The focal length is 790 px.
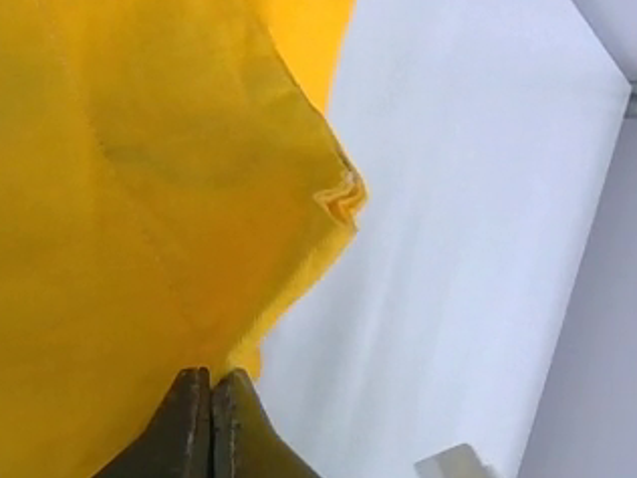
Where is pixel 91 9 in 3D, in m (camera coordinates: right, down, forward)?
(-0.062, -0.063, 0.211)

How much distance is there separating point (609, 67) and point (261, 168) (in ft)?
1.957

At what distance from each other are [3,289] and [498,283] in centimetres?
46.4

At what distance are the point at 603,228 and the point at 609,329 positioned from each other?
100 mm

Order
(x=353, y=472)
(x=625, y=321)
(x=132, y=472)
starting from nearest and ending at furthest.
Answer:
(x=132, y=472) < (x=353, y=472) < (x=625, y=321)

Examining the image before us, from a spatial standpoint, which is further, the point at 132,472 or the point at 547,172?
the point at 547,172

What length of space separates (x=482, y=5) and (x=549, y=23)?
0.117 meters

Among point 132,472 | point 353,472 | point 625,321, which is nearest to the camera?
point 132,472

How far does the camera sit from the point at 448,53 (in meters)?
0.451

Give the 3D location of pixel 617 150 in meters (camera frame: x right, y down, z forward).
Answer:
(0.291, -0.086, 0.828)

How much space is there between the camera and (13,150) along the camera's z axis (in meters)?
0.203

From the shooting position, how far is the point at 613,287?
817 mm

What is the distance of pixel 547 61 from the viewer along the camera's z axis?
0.588 metres

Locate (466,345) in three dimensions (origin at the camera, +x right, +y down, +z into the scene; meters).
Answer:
(0.105, 0.078, 0.589)

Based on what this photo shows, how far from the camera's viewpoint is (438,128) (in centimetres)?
46.3

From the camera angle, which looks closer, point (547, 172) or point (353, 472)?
point (353, 472)

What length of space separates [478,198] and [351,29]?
8.19 inches

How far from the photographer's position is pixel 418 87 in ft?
1.411

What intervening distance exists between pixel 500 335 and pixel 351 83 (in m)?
0.339

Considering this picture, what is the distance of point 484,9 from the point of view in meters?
0.479

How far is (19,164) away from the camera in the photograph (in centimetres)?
20.4

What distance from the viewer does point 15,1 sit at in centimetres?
19.9
